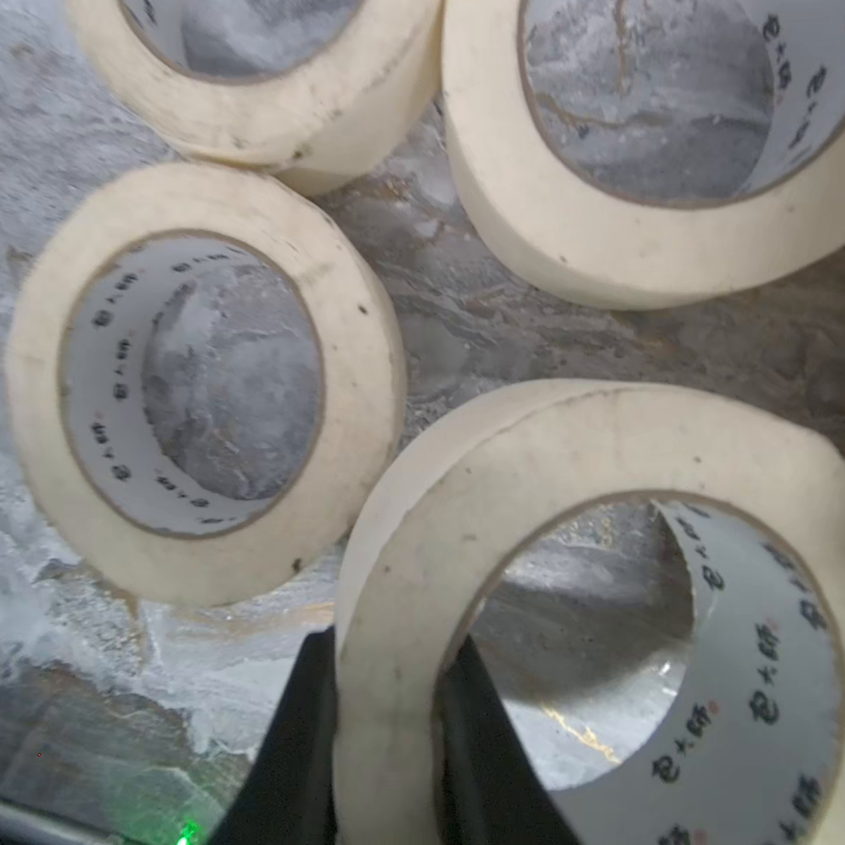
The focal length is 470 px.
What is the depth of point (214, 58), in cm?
16.4
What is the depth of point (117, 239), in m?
0.133
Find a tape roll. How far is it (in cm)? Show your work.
Position in the image: (184, 543)
Endpoints: (64, 223), (335, 540)
Size in the image = √((335 - 64)² + (540 - 223)²) = 417 px
Real size ≈ 11.4 cm
Depth = focal length · real size / size in the image = 470 · 11.4 / 417 = 12.8 cm
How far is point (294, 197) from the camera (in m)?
0.125
